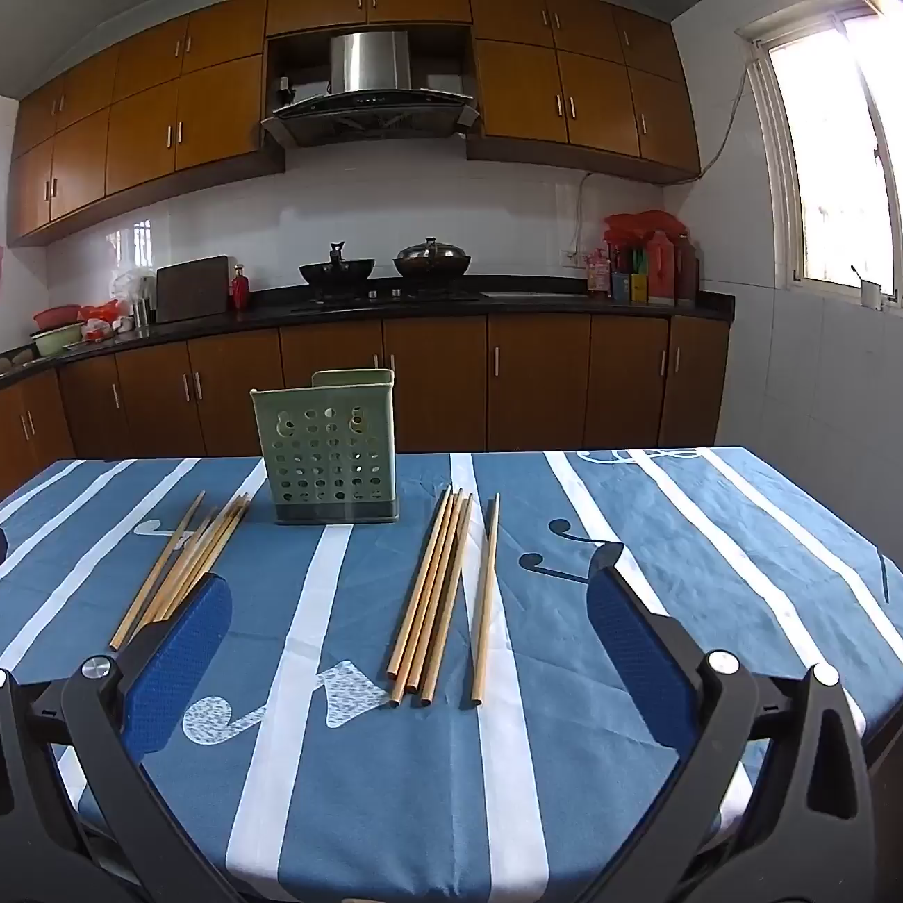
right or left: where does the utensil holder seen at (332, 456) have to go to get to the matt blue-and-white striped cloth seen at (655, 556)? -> Right
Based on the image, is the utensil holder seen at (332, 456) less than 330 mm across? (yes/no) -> Yes
